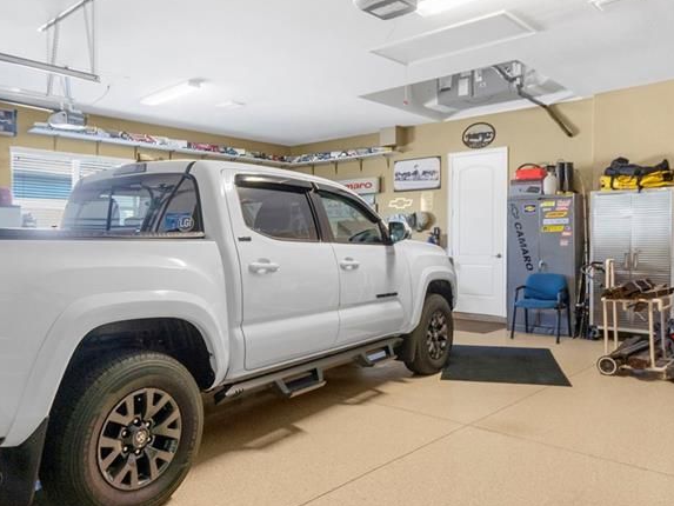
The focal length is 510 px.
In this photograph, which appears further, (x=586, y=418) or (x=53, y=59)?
(x=53, y=59)

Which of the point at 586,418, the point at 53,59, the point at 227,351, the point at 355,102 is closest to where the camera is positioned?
the point at 227,351

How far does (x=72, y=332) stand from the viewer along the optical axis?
1972mm

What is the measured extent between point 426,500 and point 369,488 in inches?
11.4

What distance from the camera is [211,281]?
252 centimetres

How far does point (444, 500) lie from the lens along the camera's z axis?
2.41 metres

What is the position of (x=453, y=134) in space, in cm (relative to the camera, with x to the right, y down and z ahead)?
(195, -197, 835)

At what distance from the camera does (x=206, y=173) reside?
9.02 ft

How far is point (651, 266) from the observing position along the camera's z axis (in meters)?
5.95

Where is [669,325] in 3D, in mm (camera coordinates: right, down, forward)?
(3746, 806, 5637)

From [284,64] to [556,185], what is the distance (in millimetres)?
3926

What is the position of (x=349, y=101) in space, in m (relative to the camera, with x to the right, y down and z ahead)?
(0.20, -2.16, 7.19)

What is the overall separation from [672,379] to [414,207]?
503cm

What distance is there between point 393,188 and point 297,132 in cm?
204

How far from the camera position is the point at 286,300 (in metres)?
2.98

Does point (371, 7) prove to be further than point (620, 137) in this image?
No

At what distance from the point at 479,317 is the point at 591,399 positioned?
13.7ft

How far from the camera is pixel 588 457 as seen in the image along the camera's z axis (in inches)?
114

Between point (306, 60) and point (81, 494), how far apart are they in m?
4.60

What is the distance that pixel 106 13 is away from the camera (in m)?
4.24

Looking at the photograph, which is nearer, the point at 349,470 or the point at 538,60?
the point at 349,470

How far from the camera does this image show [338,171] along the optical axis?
9.92 metres

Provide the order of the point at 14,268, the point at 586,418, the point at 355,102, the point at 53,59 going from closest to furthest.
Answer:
1. the point at 14,268
2. the point at 586,418
3. the point at 53,59
4. the point at 355,102
